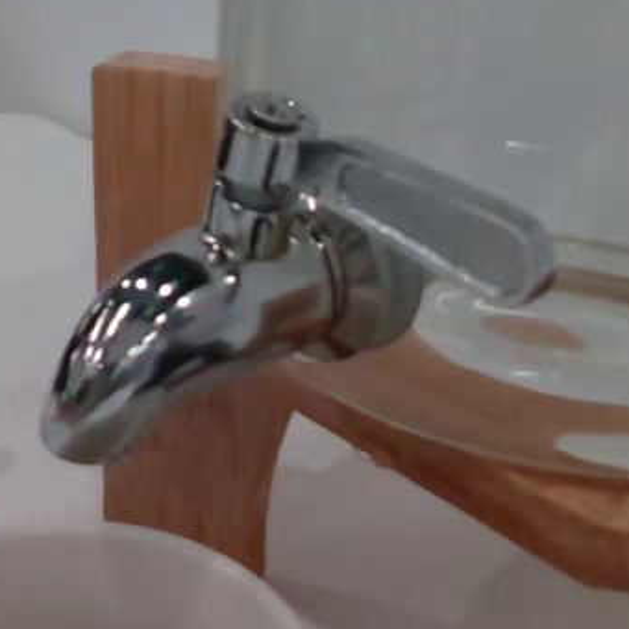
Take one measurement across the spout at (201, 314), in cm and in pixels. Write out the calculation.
Actual size ≈ 5.1 cm
Opposite edges: (45, 409), (319, 243)
Size in the image = √((319 - 45)² + (409 - 243)²) = 320 px
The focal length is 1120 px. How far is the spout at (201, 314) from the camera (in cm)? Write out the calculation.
Distance = focal length × actual size / size in the image = 1120 × 5.1 / 320 = 17.9 cm
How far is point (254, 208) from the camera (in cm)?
17.1
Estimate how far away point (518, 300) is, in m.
0.133
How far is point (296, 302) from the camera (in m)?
0.182
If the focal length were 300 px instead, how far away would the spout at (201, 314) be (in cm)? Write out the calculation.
Distance = focal length × actual size / size in the image = 300 × 5.1 / 320 = 4.8 cm
